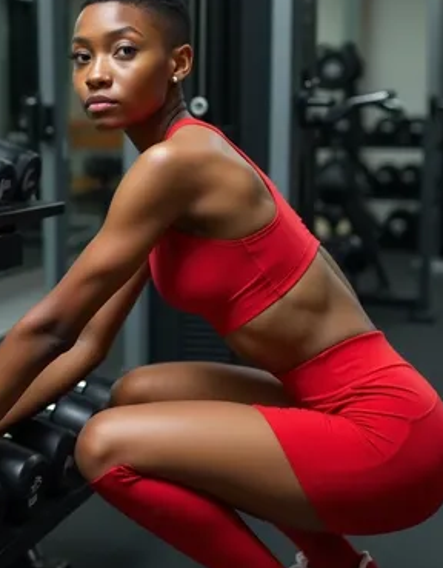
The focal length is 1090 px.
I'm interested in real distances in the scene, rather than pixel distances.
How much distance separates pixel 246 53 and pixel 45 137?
70 cm

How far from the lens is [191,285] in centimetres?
171

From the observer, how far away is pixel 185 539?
68.1 inches

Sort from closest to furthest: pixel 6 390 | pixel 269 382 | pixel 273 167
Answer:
pixel 6 390, pixel 269 382, pixel 273 167

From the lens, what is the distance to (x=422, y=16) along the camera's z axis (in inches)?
326

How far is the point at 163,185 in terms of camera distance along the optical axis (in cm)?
160

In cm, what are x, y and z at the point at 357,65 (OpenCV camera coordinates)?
(74, -119, 595)

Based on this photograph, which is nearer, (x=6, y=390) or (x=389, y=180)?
(x=6, y=390)

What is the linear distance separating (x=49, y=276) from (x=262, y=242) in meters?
2.20

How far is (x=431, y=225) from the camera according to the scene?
5160 millimetres

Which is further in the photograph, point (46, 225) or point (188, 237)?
point (46, 225)

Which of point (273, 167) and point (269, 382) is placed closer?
point (269, 382)

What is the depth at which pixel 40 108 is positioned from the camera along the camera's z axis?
11.1 feet

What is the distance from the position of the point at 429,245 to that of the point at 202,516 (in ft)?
12.0

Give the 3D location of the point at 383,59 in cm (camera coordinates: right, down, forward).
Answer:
(124, -172, 839)

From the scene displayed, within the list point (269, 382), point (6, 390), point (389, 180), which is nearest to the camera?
point (6, 390)

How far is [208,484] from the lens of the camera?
1.68 meters

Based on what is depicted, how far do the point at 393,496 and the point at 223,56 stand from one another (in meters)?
1.82

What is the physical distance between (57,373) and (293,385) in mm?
419

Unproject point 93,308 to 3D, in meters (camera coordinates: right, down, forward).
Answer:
(-0.19, 0.04, 1.62)

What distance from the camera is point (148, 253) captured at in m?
1.63

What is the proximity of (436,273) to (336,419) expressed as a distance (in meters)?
4.92

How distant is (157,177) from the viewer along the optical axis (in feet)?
5.23
